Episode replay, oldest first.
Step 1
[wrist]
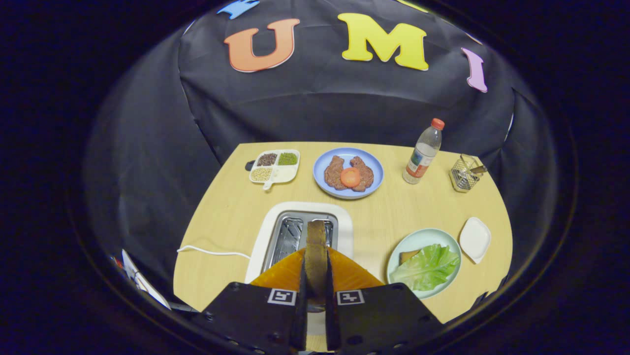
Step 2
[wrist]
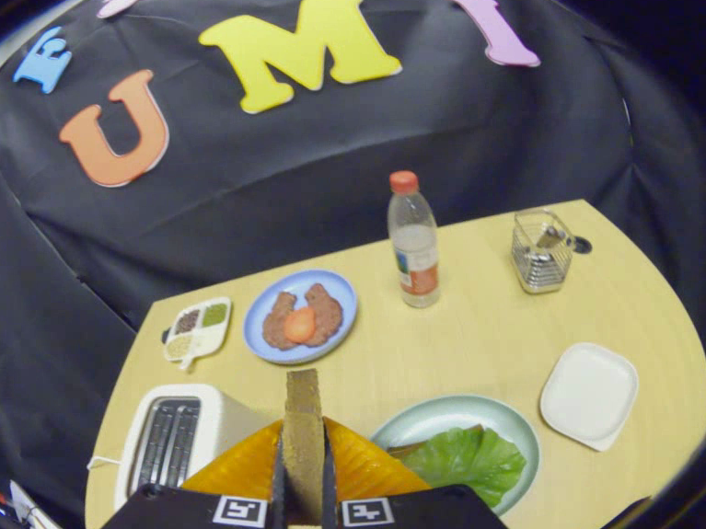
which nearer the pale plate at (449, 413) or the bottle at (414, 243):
The pale plate
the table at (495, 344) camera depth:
36.5 centimeters
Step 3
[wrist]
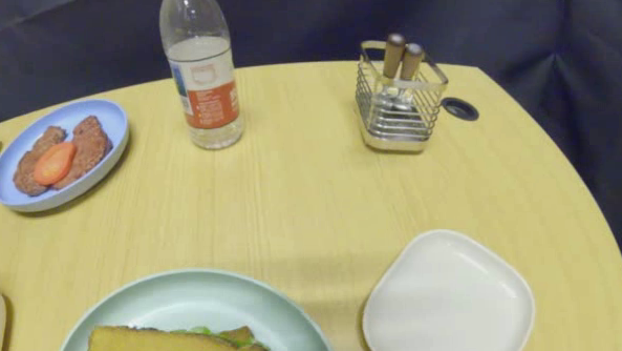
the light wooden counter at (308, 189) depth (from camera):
33.2 centimeters
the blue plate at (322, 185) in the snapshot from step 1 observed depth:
42.6 centimeters
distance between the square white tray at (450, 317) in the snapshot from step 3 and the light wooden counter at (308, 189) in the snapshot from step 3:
18.9 centimeters
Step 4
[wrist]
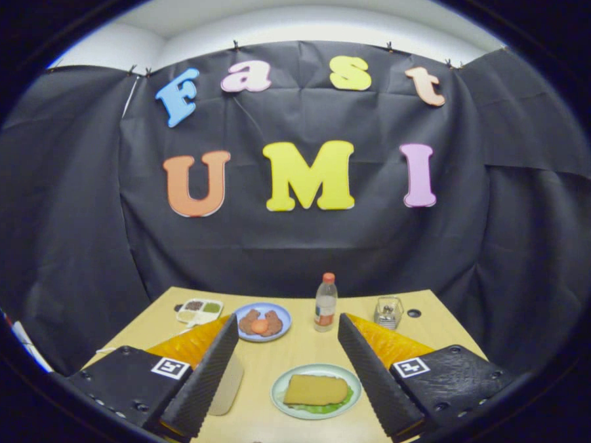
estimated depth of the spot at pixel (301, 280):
88.4 centimeters
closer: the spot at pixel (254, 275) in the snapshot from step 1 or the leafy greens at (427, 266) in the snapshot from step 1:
The spot at pixel (254, 275) in the snapshot from step 1
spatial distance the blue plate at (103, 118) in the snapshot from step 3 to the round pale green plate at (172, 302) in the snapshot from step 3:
32.2 centimeters
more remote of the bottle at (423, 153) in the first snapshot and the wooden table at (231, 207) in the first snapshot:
The wooden table
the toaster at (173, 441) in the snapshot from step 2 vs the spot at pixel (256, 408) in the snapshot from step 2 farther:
The spot at pixel (256, 408) in the snapshot from step 2
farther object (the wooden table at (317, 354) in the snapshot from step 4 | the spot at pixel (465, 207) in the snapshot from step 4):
The spot at pixel (465, 207) in the snapshot from step 4
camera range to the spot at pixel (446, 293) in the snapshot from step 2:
47.0 centimeters
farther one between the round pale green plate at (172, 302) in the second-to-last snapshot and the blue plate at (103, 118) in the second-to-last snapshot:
The blue plate
